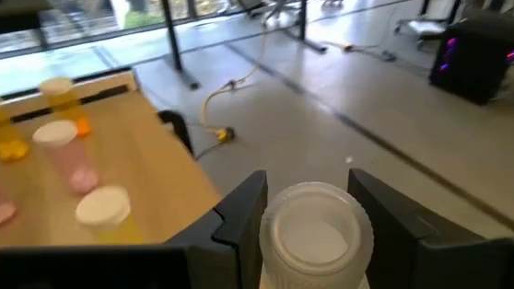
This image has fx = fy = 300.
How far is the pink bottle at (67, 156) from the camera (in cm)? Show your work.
Physical size ~ 2.7 cm
Endpoints: (55, 167), (83, 145)
Apparent size = sqrt((83 - 55)**2 + (167 - 145)**2) = 36 px
Distance from the camera = focal length * physical size / apparent size = 300 * 2.7 / 36 = 22.5 cm
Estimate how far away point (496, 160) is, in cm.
178.9
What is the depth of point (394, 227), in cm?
6.8
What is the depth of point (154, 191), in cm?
25.8
